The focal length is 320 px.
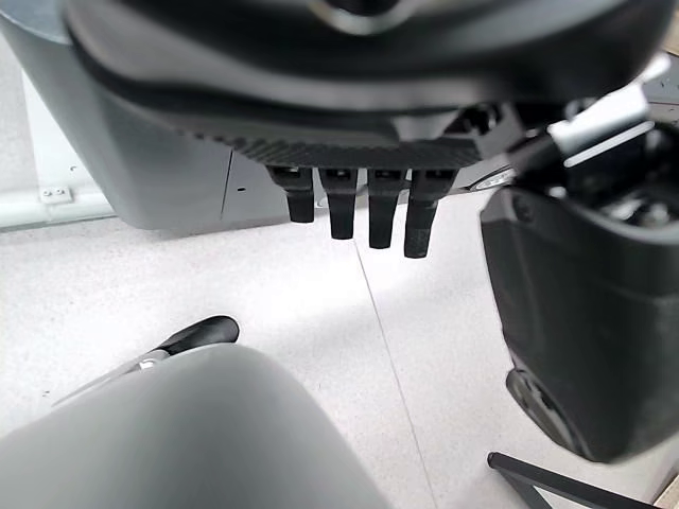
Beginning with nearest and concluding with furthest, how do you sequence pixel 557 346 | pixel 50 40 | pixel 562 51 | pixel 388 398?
pixel 562 51 < pixel 557 346 < pixel 50 40 < pixel 388 398

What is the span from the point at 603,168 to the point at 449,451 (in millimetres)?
801

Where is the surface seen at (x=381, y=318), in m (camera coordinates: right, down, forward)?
(0.057, 0.115, 0.697)

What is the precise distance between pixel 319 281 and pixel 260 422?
0.508 m

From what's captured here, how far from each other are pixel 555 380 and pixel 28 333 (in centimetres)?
66.4

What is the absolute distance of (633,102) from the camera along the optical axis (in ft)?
0.216

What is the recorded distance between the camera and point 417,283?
2.479ft

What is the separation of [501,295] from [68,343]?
62.9cm

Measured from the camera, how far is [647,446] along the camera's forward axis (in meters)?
0.082

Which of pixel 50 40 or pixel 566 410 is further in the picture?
pixel 50 40

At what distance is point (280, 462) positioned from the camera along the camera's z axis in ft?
0.407

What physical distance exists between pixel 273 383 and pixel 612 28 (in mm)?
187

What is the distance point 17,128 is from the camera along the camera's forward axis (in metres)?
0.474

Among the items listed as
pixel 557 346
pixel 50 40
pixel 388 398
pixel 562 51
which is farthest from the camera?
pixel 388 398

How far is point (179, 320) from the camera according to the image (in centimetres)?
54.3

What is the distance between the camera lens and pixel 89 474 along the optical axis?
5.97 inches

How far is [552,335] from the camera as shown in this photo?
8.5cm

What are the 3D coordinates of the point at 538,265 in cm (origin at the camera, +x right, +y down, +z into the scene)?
(4.5, 0.0, 8.0)

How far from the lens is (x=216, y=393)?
0.507ft

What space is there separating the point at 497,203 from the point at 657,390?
2.28 inches

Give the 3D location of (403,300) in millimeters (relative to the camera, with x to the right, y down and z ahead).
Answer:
(111, 79, 730)

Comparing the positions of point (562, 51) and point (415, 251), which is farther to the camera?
point (415, 251)

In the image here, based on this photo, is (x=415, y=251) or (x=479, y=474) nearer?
(x=415, y=251)
